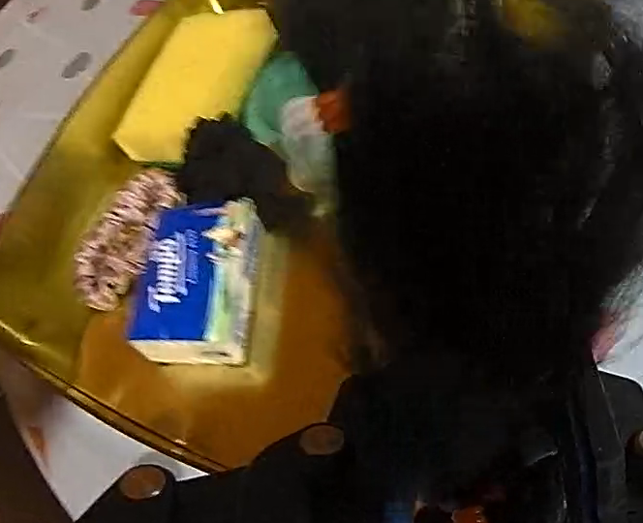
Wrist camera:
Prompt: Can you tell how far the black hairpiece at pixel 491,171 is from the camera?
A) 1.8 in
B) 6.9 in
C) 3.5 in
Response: C)

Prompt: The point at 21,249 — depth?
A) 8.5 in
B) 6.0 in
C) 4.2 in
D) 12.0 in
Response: D)

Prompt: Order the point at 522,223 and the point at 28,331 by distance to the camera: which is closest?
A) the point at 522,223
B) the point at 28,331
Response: A)

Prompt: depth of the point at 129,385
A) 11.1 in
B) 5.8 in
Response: A)

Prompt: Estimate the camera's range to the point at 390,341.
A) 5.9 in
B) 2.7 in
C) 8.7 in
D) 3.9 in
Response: D)

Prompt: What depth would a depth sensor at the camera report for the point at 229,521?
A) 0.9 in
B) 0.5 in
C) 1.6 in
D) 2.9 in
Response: D)

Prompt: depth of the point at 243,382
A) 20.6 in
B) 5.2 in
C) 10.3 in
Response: C)

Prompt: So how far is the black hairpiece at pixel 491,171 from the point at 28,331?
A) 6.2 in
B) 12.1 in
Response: B)

